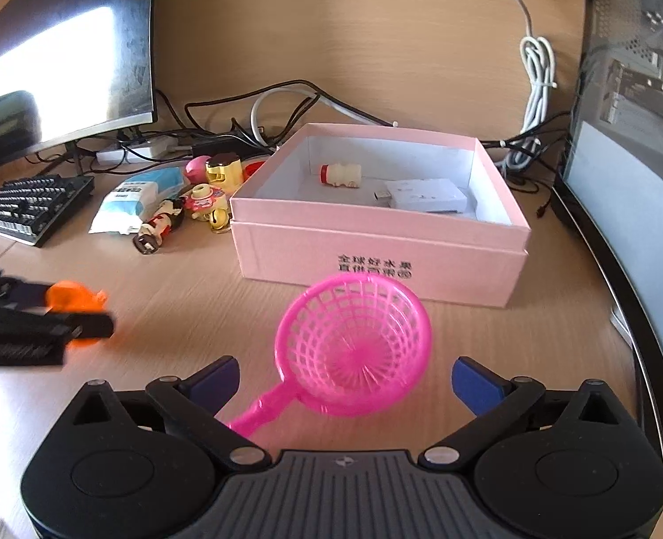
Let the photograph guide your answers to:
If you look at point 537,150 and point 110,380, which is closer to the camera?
point 110,380

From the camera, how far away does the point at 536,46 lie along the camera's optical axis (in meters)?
0.273

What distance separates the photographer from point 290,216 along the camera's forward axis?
0.205 metres

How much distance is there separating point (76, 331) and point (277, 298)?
136 mm

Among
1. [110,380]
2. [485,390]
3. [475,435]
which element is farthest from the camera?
[110,380]

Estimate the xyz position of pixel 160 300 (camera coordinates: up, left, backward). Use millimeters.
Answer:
(-23, 131, -229)

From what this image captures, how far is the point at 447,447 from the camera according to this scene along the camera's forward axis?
0.058 m

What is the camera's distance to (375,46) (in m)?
0.360

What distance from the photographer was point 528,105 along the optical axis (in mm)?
332

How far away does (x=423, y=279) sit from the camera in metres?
0.212

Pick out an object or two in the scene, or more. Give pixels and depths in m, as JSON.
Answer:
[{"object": "handle", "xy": [265, 410], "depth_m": 0.146}, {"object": "red cap", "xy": [324, 174], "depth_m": 0.348}, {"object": "flat white adapter", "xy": [424, 196], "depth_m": 0.304}]

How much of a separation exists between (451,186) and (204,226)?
249 millimetres

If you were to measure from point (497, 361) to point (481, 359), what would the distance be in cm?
1.1

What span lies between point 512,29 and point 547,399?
1.419 feet

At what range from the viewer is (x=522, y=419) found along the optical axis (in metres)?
0.066

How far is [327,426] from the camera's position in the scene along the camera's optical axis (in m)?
0.156

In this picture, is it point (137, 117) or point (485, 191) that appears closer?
point (485, 191)

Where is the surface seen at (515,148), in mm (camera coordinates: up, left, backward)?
(157, -232, -356)
